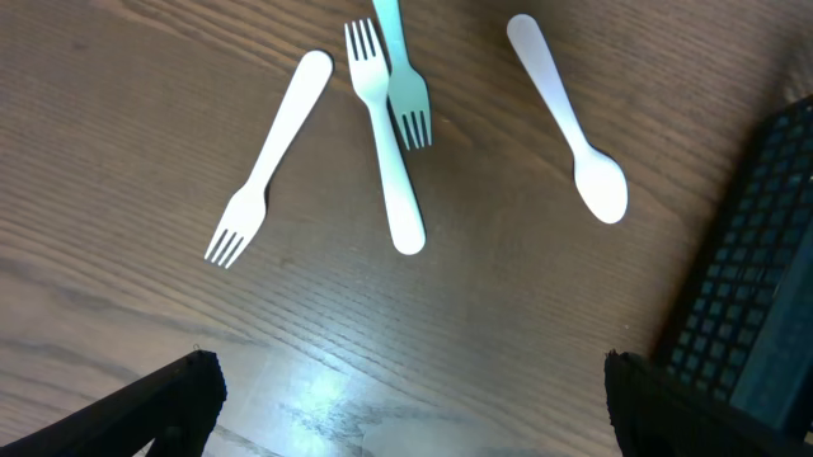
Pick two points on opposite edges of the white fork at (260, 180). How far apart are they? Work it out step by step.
Physical size ≈ 16.4 cm
Opposite edges: (219, 265), (324, 54)
Size in the image = √((324 − 219)² + (265 − 54)²) = 236 px
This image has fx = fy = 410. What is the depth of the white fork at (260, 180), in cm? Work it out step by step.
Distance = focal length × physical size / size in the image = 410 × 16.4 / 236 = 28.5 cm
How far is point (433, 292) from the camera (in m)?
0.288
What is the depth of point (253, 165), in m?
0.286
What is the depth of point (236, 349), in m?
0.285
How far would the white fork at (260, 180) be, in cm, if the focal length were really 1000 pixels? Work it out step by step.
Distance = focal length × physical size / size in the image = 1000 × 16.4 / 236 = 69.5 cm
